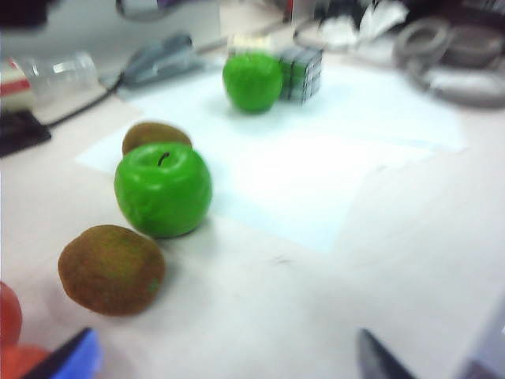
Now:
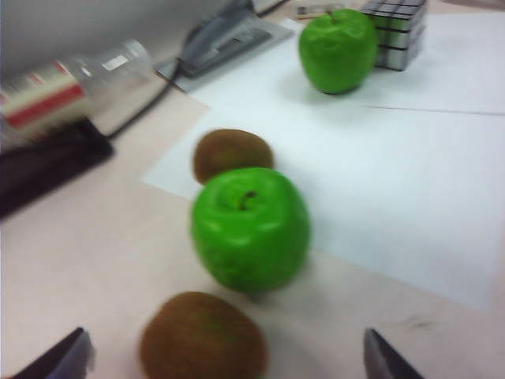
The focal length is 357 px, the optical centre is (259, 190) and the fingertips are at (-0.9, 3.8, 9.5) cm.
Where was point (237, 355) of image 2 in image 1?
[143, 259]
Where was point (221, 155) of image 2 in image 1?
[148, 137]
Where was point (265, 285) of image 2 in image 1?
[172, 230]
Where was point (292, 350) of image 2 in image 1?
[186, 277]
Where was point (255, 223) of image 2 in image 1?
[167, 175]
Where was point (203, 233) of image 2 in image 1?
[126, 180]
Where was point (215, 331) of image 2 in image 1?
[126, 244]
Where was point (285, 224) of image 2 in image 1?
[191, 178]
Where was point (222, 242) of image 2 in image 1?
[139, 187]
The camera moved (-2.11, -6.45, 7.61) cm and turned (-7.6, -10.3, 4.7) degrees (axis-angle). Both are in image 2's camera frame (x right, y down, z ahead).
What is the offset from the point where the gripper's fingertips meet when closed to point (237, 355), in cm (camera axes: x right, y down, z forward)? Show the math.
In image 1: (143, 259)
Lens distortion: small
Corrected for the turn = (143, 259) rotated by (7.6, 10.3, -4.7) degrees = (216, 215)
Parallax in y = 215 - 355 = -140 px
Pixels from centre = 215 - 190 = 25 px
Depth = (focal length · move down - pixels from centre · move ahead) / parallax = (357 · (-6.45) - 25 · 7.61) / (-140) = (-2302.65 - 190.25) / (-140) = -2492.9 / (-140) = 17.8 cm
Right of the camera = (x - centre x) · depth / focal length = (237 - 259) · 17.8 / 357 = -1.1 cm
Down from the camera = (y - centre y) · depth / focal length = (355 - 190) · 17.8 / 357 = 8.2 cm
Offset = (right, down, depth) - fingertips = (-1.1, 8.2, 17.8) - (-0.9, 3.8, 9.5) = (-0.2, 4.4, 8.3) cm
Would the fingertips close on that exact spot? no
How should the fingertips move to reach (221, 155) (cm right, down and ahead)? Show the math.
In image 1: (148, 137)
Lens distortion: small
Corrected for the turn = (148, 137) rotated by (7.6, 10.3, -4.7) degrees = (208, 97)
Parallax in y = 97 - 155 = -58 px
Pixels from centre = 97 - 190 = -93 px
Depth = (focal length · move down - pixels from centre · move ahead) / parallax = (357 · (-6.45) - (-93) · 7.61) / (-58) = (-2302.65 - (-707.73)) / (-58) = -1594.92 / (-58) = 27.5 cm
Right of the camera = (x - centre x) · depth / focal length = (221 - 259) · 27.5 / 357 = -2.9 cm
Down from the camera = (y - centre y) · depth / focal length = (155 - 190) · 27.5 / 357 = -2.7 cm
Offset = (right, down, depth) - fingertips = (-2.9, -2.7, 27.5) - (-0.9, 3.8, 9.5) = (-2.0, -6.5, 18.0) cm
Would the fingertips close on that exact spot? no
